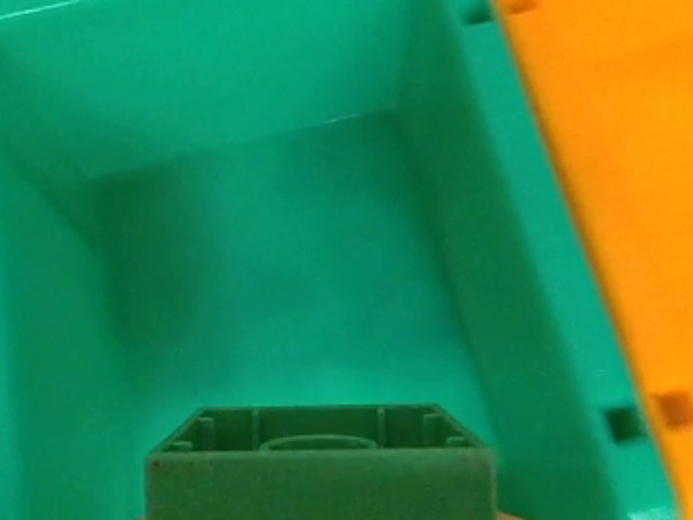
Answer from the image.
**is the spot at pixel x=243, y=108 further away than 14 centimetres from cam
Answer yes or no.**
Yes.

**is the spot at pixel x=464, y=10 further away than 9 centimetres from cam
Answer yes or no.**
Yes.

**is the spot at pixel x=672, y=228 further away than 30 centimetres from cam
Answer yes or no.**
No.

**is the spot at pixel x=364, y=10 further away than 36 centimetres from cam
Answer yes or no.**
No.

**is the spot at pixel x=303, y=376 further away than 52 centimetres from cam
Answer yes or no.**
No.

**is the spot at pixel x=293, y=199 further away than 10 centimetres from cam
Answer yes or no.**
Yes.

